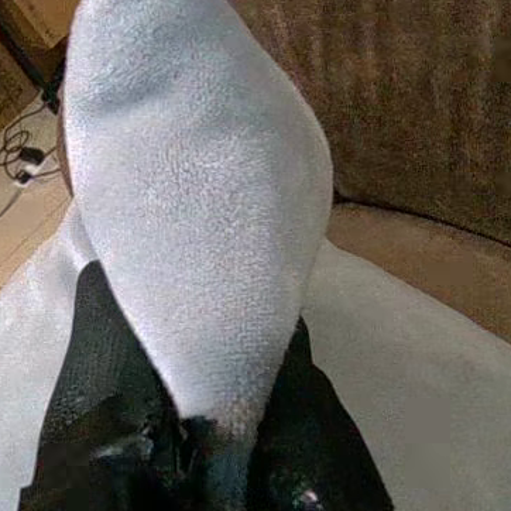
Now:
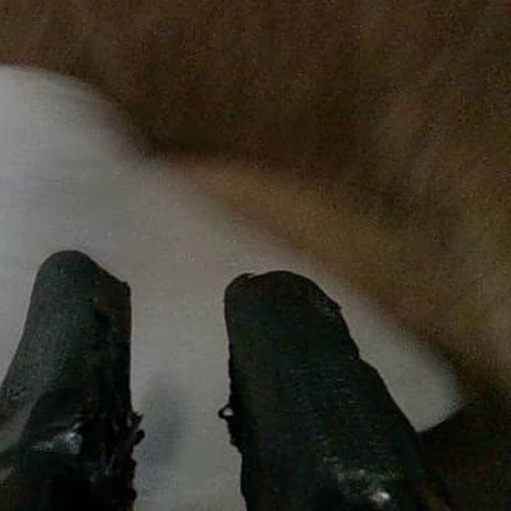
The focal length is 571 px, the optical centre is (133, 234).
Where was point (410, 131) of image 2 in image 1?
out of view
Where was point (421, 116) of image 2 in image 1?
out of view
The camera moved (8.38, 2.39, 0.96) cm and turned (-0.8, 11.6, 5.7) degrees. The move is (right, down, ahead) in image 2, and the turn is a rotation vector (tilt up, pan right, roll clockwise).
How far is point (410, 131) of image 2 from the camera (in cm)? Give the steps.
Same point in image 1: out of view, so can't triangulate
Estimated depth ≈ 41.7 cm
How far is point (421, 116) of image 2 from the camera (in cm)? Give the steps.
Same point in image 1: out of view, so can't triangulate
Estimated depth ≈ 40.0 cm
